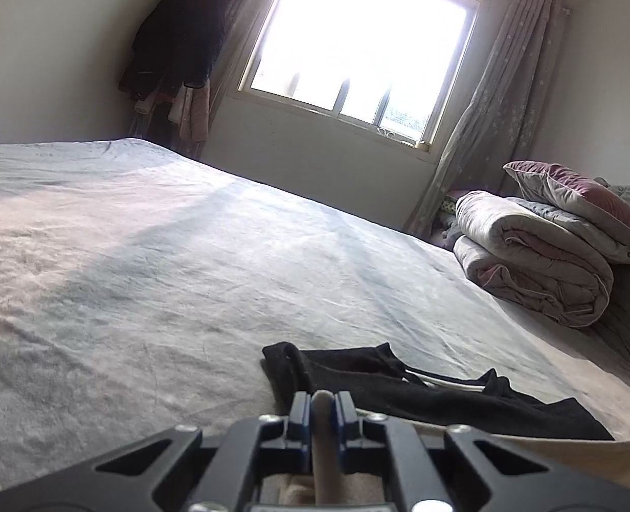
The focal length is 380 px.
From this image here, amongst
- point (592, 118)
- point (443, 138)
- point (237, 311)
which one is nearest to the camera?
point (237, 311)

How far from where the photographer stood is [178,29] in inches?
80.58

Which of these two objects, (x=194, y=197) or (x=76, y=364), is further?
(x=194, y=197)

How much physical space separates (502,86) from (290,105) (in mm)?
1490

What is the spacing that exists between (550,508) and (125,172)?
1105mm

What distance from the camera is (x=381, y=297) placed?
611 mm

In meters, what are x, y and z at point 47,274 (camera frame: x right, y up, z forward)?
(-0.259, -0.008, 0.305)

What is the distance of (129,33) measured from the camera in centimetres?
195.4

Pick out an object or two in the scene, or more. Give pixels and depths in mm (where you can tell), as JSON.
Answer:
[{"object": "grey bed", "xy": [146, 267], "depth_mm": 406}, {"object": "black garment", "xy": [402, 385], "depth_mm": 306}, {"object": "beige garment", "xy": [608, 460]}]

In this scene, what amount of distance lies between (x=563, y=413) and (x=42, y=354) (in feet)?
1.732

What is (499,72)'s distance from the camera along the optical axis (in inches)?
87.45

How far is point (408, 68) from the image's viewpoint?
8.421 ft

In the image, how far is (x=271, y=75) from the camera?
2.627 m

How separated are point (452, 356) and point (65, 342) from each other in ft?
1.461

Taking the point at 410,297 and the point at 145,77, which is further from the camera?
the point at 145,77

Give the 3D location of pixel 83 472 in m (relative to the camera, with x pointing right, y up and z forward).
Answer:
(-0.048, -0.042, 0.058)

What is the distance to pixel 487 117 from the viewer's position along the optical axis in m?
2.289

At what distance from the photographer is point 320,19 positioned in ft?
8.219
